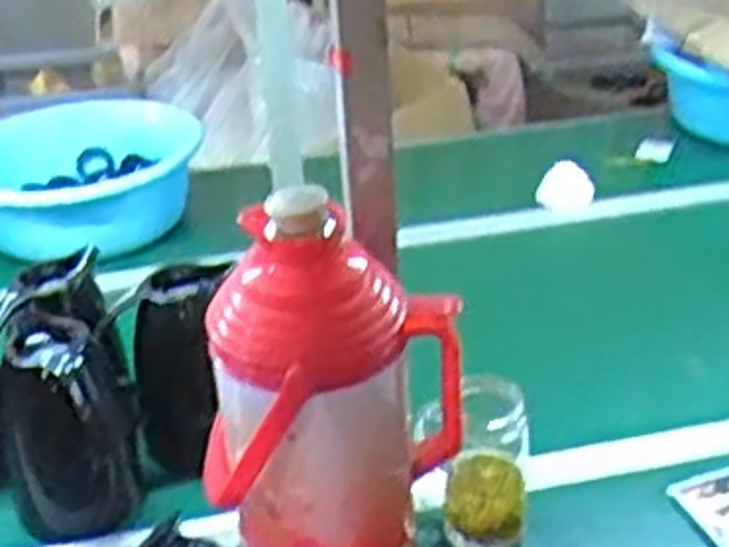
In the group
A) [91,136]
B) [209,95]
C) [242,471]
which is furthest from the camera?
[209,95]

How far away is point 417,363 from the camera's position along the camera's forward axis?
1045mm

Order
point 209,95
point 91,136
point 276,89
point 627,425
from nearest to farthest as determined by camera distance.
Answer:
point 276,89 → point 91,136 → point 627,425 → point 209,95

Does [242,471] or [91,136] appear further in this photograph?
[91,136]

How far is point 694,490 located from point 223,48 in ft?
5.719

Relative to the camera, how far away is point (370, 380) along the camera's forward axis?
2.801ft

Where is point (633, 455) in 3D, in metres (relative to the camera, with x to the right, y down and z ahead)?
(0.282, 0.190, 1.181)

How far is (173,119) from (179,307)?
0.817m

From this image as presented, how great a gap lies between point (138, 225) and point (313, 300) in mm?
915

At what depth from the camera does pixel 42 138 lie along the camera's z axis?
6.104 ft

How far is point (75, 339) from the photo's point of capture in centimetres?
108.7

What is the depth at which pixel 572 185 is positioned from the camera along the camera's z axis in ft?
5.671

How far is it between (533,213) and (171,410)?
795 mm

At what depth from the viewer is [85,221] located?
1.657 meters

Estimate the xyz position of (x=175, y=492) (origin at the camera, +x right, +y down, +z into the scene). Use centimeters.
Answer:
(-19.7, 22.8, 117.3)

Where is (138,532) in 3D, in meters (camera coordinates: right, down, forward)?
(-0.225, 0.257, 1.119)

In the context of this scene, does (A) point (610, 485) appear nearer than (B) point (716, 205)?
Yes

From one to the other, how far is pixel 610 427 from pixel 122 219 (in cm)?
112.2

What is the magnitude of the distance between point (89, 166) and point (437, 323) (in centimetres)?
113.6

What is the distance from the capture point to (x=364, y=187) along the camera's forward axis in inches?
36.21

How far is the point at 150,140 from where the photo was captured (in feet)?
6.214

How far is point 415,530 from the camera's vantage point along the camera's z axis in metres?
1.103

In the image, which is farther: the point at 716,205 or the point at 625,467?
the point at 716,205
